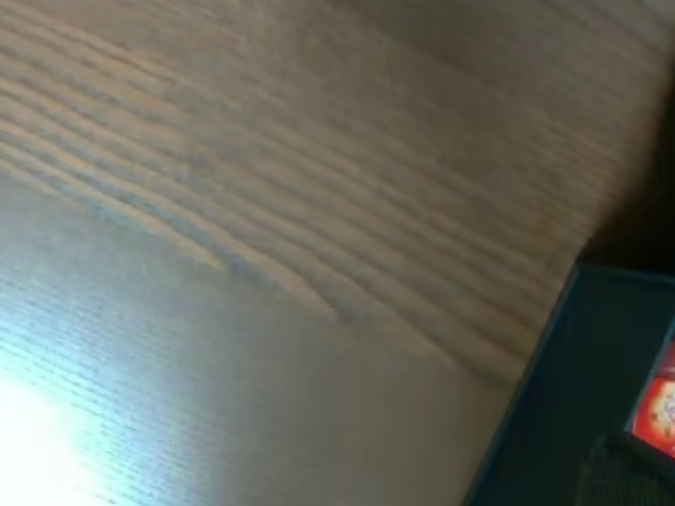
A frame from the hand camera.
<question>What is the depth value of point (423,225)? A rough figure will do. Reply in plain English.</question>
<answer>I'd say 377 millimeters.</answer>
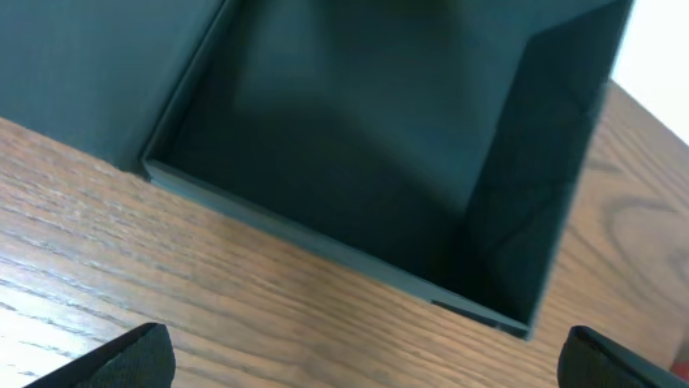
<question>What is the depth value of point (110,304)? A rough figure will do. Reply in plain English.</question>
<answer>I'd say 199 millimeters.</answer>
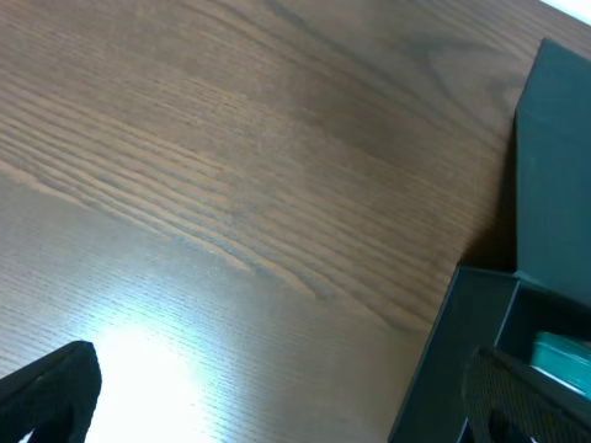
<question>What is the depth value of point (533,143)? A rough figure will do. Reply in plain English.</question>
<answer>I'd say 384 millimeters.</answer>
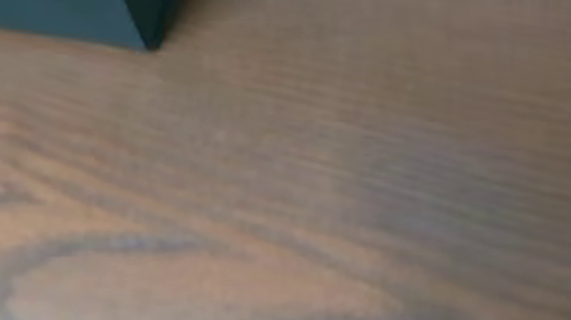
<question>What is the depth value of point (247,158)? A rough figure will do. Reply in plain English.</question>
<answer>I'd say 304 millimeters.</answer>
